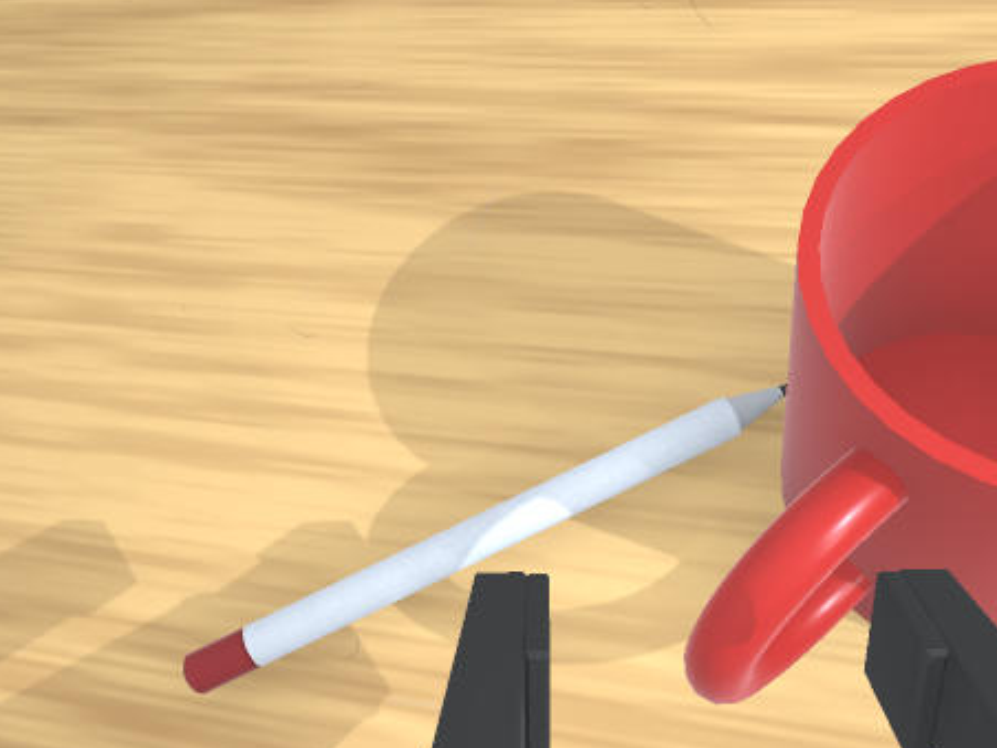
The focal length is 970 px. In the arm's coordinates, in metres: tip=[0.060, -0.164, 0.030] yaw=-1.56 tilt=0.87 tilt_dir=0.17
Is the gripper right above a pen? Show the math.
Pen: at (473, 539)
Where the gripper would land if lowered straight down: (718, 684)
Error right in the picture ≈ -0.048 m
Error up in the picture ≈ 0.039 m
Picture right, in the arm's axes = (cos(yaw), sin(yaw)) = (cos(-1.56), sin(-1.56)) = (0.011, -1.000)
Picture up, in the arm's axes = (-sin(yaw), cos(yaw)) = (1.000, 0.011)
Move = error right × picture right + error up × picture up = -0.048 × (0.011, -1.000) + 0.039 × (1.000, 0.011) = (0.038, 0.048) m
Target = tip + move = (0.060, -0.164) + (0.038, 0.048) = (0.098, -0.116) m
Length of the move = √(0.038² + 0.048²) = 0.061 m
Lined up (within 0.02 m)? 0.061 ≥ 0.02, so no
